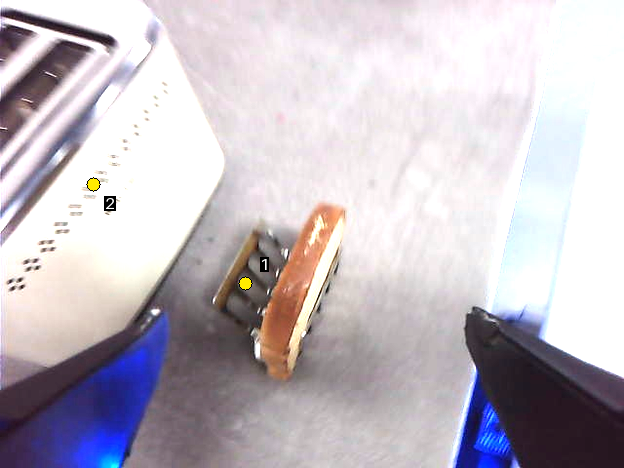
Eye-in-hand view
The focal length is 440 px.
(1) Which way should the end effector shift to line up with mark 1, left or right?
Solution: Left.
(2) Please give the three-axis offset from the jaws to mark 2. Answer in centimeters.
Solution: Left 14.3 centimetres; up 0.2 centimetres; forward 16.1 centimetres.
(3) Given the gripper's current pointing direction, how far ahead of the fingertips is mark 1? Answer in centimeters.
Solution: Around 21.0 centimetres.
